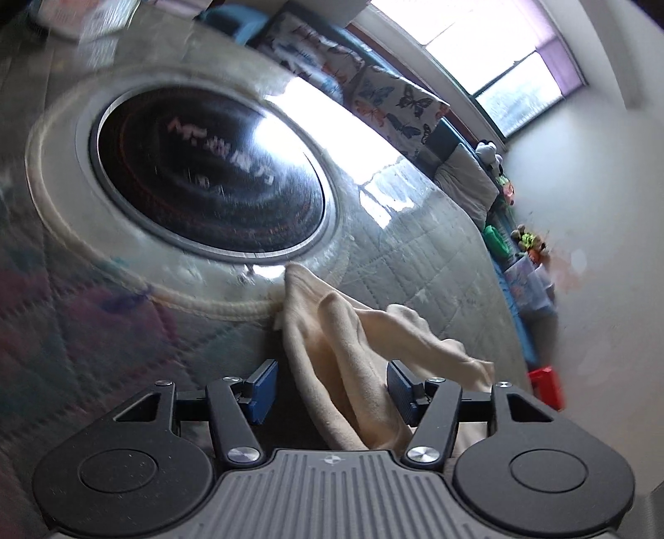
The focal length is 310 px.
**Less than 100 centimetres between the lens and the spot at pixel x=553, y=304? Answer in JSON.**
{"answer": false}

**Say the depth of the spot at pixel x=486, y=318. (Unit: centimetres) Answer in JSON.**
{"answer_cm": 45.9}

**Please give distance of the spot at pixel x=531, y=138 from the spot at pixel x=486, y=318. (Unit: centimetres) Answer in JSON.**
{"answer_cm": 312.2}

